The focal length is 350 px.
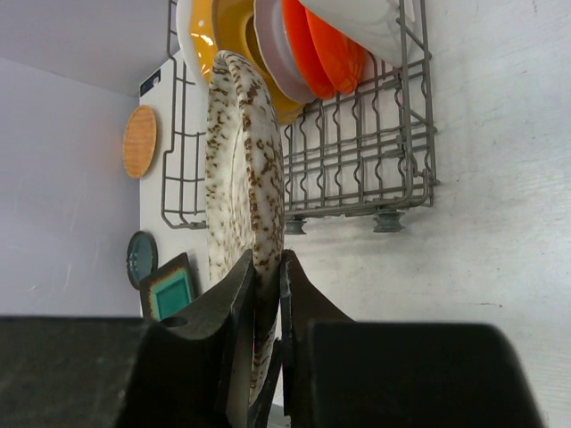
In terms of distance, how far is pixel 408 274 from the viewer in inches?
15.51

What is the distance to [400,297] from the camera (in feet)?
1.31

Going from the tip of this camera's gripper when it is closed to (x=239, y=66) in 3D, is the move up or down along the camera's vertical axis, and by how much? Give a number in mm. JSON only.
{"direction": "up", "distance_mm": 75}

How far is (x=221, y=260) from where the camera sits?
216 mm

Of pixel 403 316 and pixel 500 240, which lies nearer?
pixel 500 240

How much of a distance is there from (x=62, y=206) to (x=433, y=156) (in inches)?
31.02

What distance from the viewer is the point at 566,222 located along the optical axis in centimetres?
30.0

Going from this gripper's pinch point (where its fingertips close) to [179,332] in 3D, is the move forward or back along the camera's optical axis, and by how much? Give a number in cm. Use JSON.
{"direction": "back", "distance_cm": 8.4}

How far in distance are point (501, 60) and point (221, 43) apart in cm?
28.7

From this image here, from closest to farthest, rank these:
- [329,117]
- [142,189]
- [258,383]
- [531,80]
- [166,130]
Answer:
1. [258,383]
2. [531,80]
3. [329,117]
4. [166,130]
5. [142,189]

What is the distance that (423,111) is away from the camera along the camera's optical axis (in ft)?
1.28

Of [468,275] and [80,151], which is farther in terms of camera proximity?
[80,151]

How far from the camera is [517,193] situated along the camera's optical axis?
0.33 metres

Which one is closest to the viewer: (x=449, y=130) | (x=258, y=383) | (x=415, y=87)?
(x=258, y=383)

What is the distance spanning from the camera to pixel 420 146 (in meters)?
0.39

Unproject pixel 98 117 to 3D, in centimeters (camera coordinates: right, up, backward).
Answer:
(-47.3, 25.8, -87.5)

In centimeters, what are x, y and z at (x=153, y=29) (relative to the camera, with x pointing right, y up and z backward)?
(-27.5, 39.5, -72.1)

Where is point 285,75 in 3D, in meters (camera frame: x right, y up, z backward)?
(-0.001, 0.168, -0.407)

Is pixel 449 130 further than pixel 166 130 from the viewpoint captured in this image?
No

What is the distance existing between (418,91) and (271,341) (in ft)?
1.18

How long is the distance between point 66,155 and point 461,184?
2.748 ft

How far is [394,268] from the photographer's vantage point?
0.41m

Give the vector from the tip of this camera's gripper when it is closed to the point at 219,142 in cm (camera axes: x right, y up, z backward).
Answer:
(-3.2, 6.1, -5.0)

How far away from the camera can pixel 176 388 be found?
0.160 feet

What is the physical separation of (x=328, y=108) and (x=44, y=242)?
68.0 centimetres

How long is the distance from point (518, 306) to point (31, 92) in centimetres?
98.1

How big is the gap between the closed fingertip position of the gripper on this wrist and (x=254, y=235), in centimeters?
3.5
